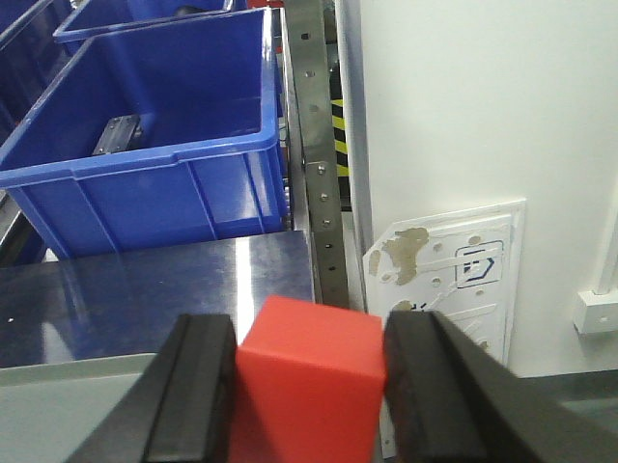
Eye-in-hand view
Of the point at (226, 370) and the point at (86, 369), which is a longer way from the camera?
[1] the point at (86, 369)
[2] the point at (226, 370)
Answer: [1] the point at (86, 369)
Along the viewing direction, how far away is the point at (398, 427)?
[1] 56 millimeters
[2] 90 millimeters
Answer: [2] 90 millimeters
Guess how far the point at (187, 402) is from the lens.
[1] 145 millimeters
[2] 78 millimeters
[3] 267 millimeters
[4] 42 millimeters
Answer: [2] 78 millimeters
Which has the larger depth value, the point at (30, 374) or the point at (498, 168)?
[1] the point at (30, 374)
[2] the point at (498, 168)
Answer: [2] the point at (498, 168)
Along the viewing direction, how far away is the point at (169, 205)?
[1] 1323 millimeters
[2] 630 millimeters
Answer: [2] 630 millimeters
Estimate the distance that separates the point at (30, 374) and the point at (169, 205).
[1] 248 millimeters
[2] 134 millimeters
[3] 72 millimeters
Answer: [1] 248 millimeters
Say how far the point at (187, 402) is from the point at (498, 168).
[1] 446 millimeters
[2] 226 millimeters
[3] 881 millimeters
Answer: [3] 881 millimeters
